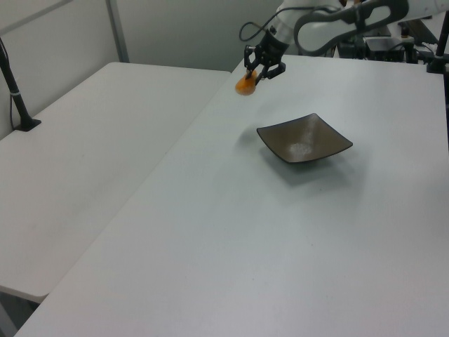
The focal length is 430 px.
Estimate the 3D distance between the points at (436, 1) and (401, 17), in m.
0.072
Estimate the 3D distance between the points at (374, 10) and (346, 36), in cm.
7.9
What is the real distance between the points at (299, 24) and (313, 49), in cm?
6.6
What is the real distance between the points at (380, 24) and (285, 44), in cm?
29.2
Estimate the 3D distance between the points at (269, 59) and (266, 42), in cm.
6.4
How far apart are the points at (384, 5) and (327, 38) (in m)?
0.137
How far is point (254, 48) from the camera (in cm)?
122.3
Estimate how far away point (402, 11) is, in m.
0.916
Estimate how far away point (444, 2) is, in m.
0.898
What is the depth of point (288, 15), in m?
1.095
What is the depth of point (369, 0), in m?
0.943
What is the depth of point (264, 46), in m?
1.184
